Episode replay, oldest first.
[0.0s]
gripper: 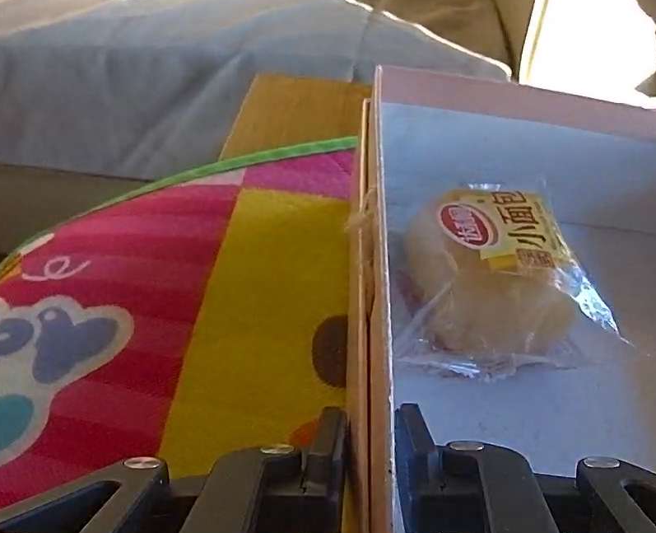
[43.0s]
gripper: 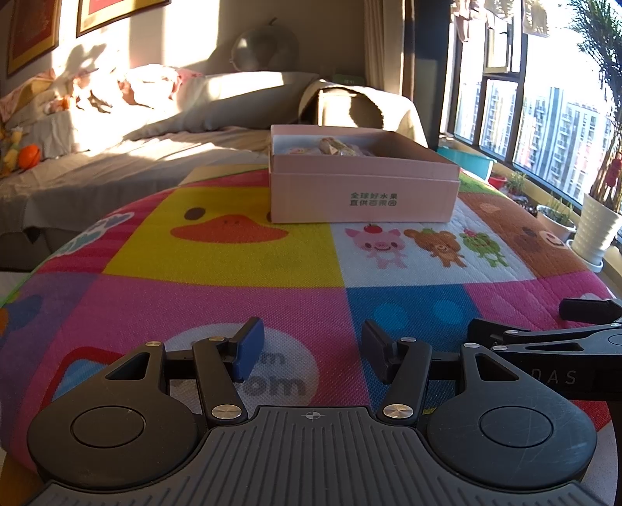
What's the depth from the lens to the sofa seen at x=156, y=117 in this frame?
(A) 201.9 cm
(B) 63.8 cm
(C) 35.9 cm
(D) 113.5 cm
D

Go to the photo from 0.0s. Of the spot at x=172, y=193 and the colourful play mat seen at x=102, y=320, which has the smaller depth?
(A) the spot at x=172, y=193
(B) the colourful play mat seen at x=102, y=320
B

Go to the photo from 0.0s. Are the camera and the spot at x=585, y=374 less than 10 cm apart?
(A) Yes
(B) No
B

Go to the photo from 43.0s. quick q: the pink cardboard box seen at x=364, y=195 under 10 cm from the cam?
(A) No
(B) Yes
A

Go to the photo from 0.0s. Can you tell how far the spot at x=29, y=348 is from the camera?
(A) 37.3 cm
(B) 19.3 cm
B

